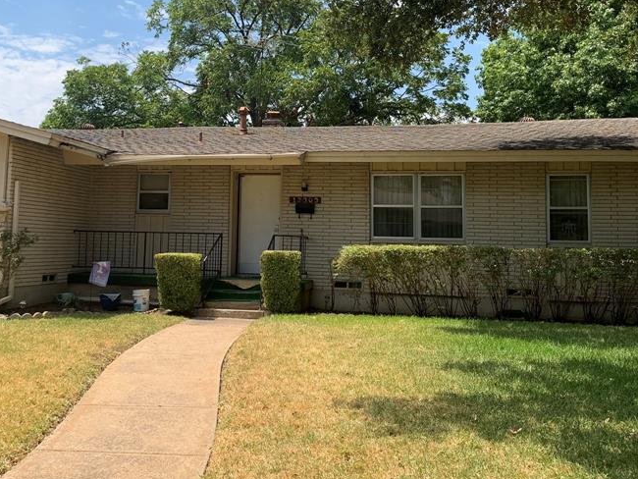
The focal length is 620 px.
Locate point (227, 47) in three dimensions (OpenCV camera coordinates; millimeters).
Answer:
(-4312, -9030, 28114)

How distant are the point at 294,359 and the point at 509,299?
5772mm

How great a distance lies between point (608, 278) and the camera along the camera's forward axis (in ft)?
35.4

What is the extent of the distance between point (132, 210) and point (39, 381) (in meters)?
8.12

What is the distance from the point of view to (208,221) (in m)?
13.4

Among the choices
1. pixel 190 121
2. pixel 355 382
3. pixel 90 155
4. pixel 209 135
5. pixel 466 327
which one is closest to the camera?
pixel 355 382

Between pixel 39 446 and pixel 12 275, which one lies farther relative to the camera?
pixel 12 275

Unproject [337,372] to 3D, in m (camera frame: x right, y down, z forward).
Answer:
(0.18, 1.40, 6.73)

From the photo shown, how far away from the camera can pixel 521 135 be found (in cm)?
1288

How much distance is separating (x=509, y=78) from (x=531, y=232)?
40.2 feet

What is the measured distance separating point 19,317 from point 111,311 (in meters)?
1.72

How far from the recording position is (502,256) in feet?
36.2

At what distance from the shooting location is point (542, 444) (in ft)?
15.2

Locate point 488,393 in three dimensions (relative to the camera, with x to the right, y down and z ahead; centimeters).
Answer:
(154, 140, 600)

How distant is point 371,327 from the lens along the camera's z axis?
9.86 meters

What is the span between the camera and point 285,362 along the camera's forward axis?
281 inches

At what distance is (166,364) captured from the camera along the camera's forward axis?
7079 mm

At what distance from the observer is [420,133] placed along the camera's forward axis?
14.1 m

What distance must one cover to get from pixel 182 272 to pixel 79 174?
4266 millimetres

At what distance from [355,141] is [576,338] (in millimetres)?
5998

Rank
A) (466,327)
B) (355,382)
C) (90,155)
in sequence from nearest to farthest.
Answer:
1. (355,382)
2. (466,327)
3. (90,155)

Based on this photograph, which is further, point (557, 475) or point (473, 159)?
point (473, 159)

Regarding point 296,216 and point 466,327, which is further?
point 296,216
